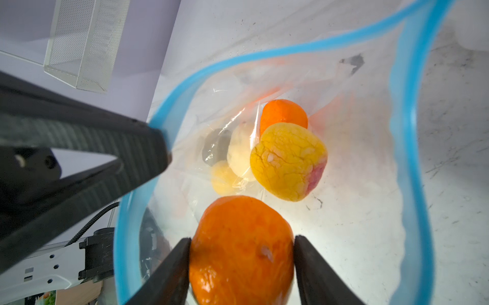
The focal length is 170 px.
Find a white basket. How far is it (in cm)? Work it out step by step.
Location: (73, 48)
Opposite edges: (50, 33), (118, 47)
Apparent size = √((118 − 50)² + (47 − 33)²) = 69 px
Physical size ≈ 15.2 cm
Depth = focal length × physical size / apparent size = 170 × 15.2 / 69 = 37.4 cm
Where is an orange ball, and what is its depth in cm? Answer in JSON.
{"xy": [242, 247], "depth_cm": 7.8}
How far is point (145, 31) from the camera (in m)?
0.509
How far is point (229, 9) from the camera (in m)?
0.366
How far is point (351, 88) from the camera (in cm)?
20.9
